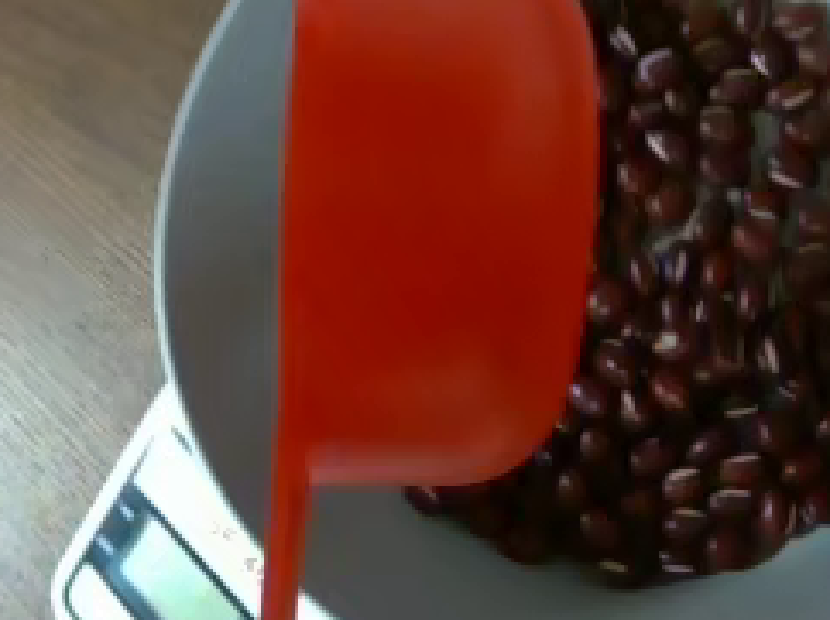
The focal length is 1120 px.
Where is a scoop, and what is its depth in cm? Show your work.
Location: (437, 142)
Opposite edges: (278, 323), (579, 340)
Span in pixels = √((579 − 278)² + (340 − 323)²) = 301 px
Real span ≈ 2.8 cm
Distance from the camera = focal length × real span / span in pixels = 1120 × 2.8 / 301 = 10.4 cm
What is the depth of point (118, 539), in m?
0.25
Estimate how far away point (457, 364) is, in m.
0.10
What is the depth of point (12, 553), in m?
0.29
